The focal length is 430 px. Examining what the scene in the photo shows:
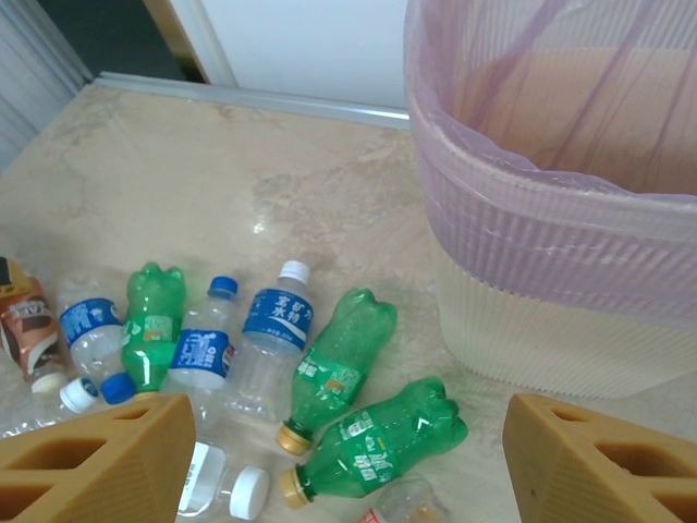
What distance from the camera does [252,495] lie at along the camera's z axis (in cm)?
35.4

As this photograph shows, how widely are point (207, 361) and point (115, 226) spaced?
11.87 inches

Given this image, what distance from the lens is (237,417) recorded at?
42.7 cm

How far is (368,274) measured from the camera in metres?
0.489

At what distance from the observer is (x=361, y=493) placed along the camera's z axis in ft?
1.120

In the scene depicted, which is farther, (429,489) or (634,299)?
(429,489)

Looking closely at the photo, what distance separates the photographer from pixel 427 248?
49.3cm

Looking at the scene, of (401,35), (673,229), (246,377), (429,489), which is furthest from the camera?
(401,35)

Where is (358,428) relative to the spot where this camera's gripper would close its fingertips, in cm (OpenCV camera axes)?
(1.0, 10.4, 25.3)

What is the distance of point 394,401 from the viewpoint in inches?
14.42

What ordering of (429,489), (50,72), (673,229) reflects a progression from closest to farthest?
(673,229) → (429,489) → (50,72)

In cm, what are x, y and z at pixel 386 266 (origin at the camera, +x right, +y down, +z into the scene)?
(4.6, 0.9, 49.0)

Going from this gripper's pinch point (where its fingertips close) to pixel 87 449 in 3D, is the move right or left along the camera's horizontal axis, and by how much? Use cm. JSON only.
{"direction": "left", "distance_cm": 4.4}

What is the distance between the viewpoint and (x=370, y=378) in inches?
16.80

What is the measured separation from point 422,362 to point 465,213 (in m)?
0.265

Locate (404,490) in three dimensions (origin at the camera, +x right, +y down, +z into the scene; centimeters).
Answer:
(4.8, 18.8, 34.6)

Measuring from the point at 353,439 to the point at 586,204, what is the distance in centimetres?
26.6

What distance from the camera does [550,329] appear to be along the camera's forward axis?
260mm

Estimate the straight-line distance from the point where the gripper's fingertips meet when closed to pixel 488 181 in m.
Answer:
0.106

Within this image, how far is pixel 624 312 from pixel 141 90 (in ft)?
2.649

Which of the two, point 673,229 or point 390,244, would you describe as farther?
point 390,244

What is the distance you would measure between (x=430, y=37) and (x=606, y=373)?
26.3 cm

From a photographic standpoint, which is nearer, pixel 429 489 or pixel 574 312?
pixel 574 312

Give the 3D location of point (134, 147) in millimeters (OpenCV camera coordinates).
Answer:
(-335, -176, 675)

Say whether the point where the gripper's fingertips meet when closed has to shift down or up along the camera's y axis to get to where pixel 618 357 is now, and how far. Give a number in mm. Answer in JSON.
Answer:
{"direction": "down", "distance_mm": 31}

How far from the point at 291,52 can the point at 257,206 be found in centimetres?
29.6

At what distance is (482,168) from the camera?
159 mm
